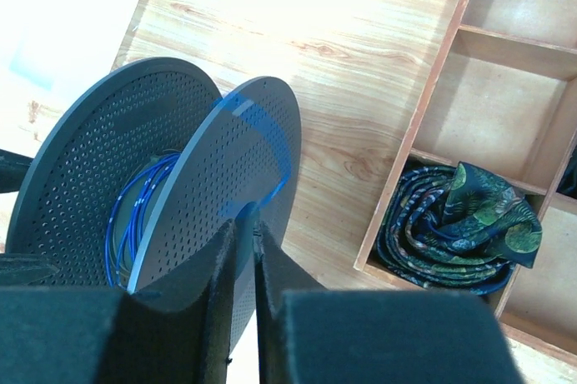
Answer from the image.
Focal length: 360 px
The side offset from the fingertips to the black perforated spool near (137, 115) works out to 0.06 m to the left.
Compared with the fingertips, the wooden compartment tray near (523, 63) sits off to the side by 0.19 m to the right.
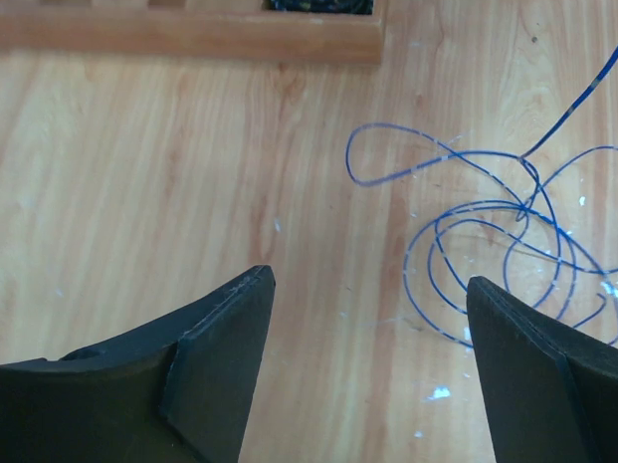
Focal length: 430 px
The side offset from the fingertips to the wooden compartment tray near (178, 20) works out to 0.15 m to the left.
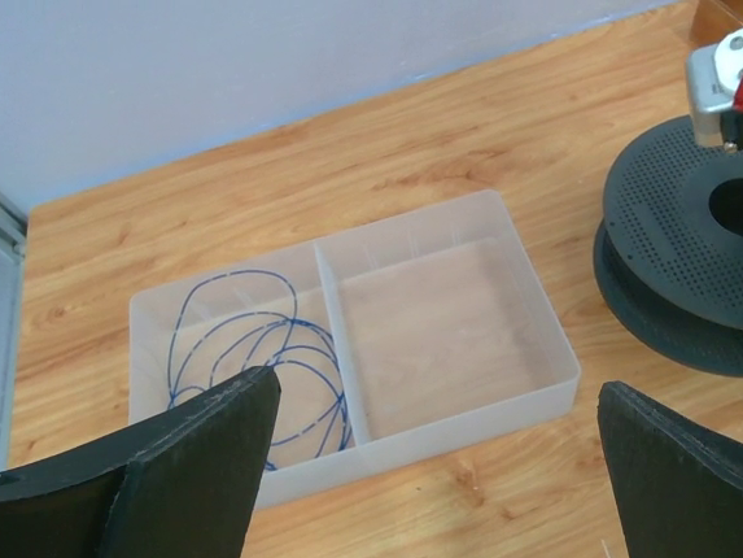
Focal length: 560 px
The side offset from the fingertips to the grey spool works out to 0.16 m to the right.
